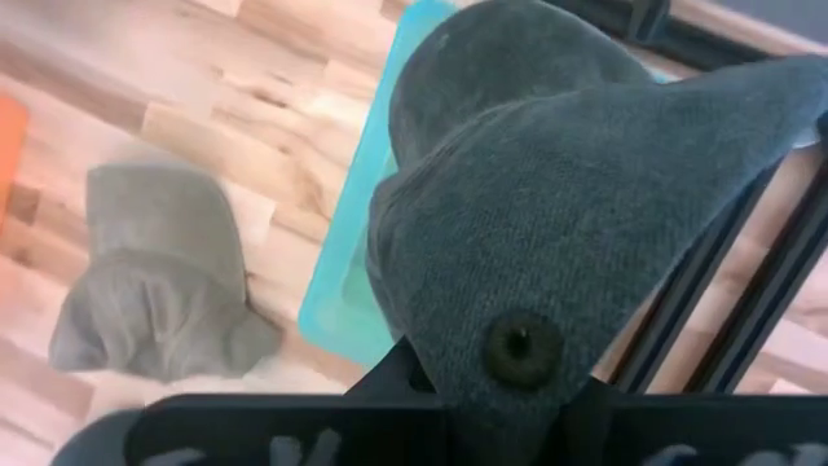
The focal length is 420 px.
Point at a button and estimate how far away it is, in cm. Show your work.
Pixel: (524, 341)
Edges: (514, 388), (531, 312)
Span in the image = √((531 − 514)² + (388 − 312)²) = 78 px
True span ≈ 1.2 cm
Distance = focal length × true span / span in the image = 420 × 1.2 / 78 = 6.5 cm
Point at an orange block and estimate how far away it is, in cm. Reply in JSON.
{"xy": [13, 111], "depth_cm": 39.2}
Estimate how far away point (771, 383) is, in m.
0.323
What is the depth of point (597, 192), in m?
0.066
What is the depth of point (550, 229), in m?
0.065
